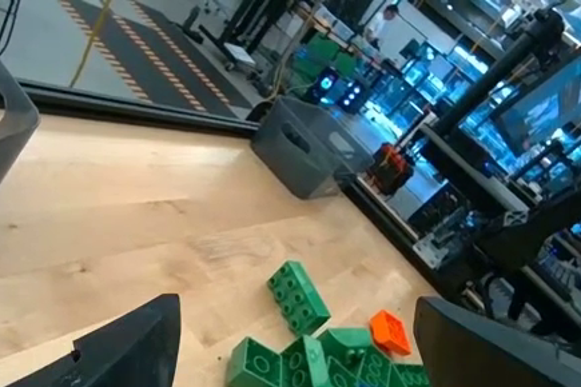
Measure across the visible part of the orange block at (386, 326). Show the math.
Real size ≈ 4.8 cm
Edges: (380, 310), (396, 353)
Apparent size = √((396 - 380)² + (353 - 310)²) = 46 px
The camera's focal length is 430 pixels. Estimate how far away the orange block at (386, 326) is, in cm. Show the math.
Distance from the camera = focal length × real size / apparent size = 430 × 4.8 / 46 = 44.9 cm
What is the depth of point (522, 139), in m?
1.360
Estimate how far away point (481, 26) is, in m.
4.067
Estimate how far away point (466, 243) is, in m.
0.714
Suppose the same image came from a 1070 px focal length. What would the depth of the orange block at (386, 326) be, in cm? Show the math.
Distance from the camera = focal length × real size / apparent size = 1070 × 4.8 / 46 = 111.7 cm
